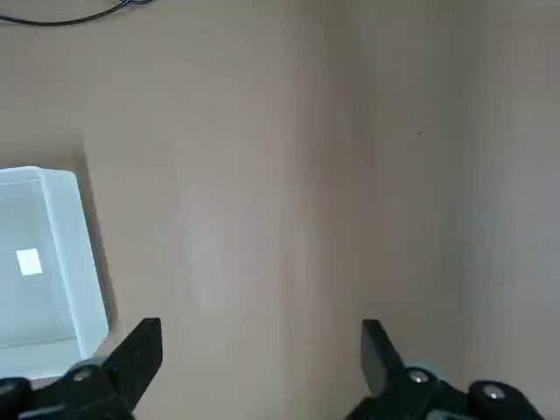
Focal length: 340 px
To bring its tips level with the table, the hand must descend 17.4 in.
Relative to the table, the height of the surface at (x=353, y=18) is 0.0 in.
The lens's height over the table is 23.3 in.
